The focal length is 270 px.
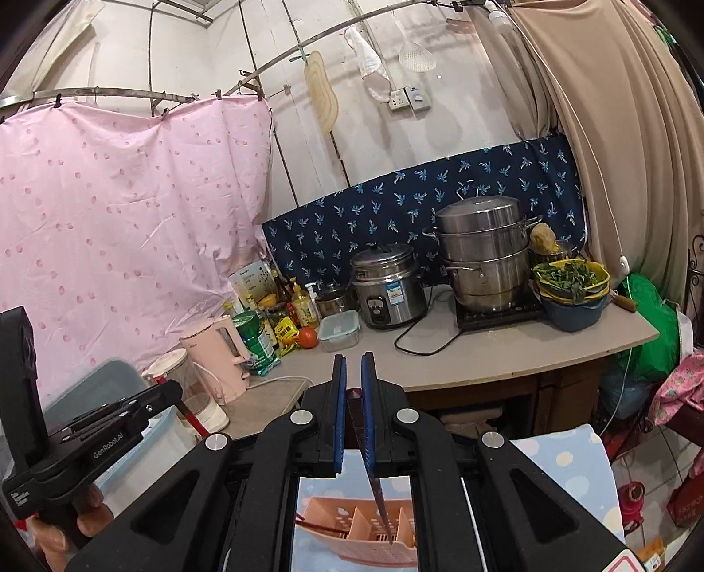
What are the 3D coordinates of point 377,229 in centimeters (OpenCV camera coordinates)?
(10.5, -24.0, 114.1)

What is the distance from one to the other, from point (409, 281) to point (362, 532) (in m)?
0.764

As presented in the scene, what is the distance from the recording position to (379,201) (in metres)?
1.090

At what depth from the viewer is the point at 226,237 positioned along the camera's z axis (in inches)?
42.45

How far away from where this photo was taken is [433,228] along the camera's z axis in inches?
41.95

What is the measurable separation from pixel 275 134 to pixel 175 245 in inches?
30.58

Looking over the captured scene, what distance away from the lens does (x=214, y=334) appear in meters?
0.725

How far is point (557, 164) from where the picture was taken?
2.506 ft

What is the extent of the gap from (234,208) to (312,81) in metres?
0.633

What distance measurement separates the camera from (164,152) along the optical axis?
2.606 ft

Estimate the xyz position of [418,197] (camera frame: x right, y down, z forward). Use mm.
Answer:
(263, -353, 1036)

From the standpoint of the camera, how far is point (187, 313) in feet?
2.775

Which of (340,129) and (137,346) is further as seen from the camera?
(340,129)

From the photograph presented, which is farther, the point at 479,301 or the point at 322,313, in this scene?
the point at 322,313

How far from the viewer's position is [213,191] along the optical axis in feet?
3.272

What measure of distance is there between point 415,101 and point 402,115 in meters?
0.093

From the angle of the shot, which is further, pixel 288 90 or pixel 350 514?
pixel 288 90
